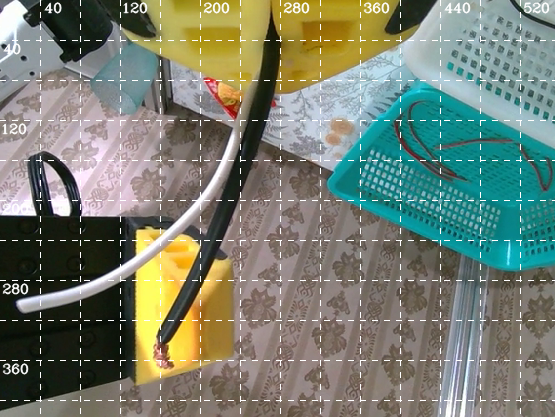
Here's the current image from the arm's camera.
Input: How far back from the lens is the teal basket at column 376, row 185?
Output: Approximately 22.8 in
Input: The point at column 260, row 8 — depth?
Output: Approximately 2.2 in
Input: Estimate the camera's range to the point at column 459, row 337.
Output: Approximately 27.2 in
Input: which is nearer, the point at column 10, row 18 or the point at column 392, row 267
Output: The point at column 10, row 18
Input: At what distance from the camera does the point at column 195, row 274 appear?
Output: Approximately 3.0 in
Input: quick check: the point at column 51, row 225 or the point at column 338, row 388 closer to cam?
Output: The point at column 51, row 225
